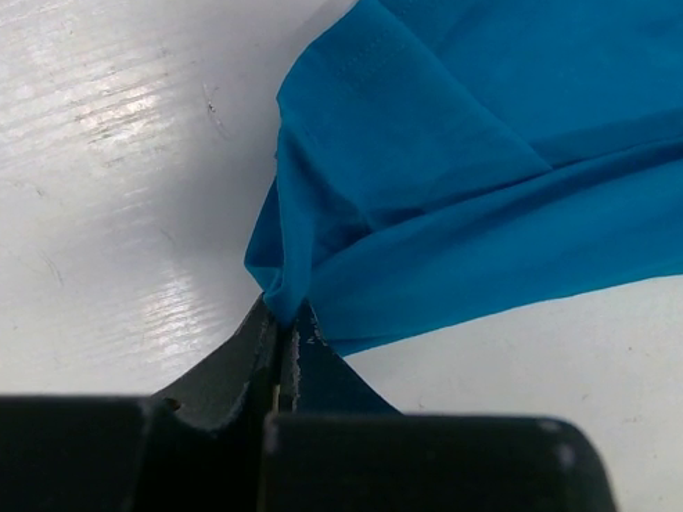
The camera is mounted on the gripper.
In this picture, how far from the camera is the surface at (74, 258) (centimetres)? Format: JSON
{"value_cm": 18.0}
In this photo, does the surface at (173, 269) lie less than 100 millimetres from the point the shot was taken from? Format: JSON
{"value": false}
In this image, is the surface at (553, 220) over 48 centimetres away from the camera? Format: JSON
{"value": false}
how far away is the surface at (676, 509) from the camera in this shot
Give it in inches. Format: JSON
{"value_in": 11.4}
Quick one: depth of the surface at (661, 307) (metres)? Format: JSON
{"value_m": 0.245}
